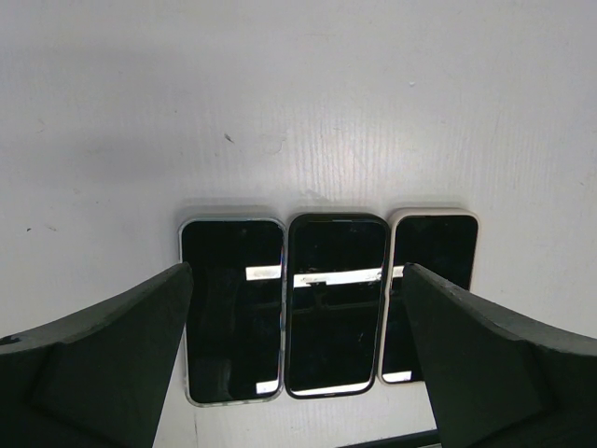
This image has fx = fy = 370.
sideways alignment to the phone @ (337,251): Right by 28 mm
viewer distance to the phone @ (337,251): 267 mm
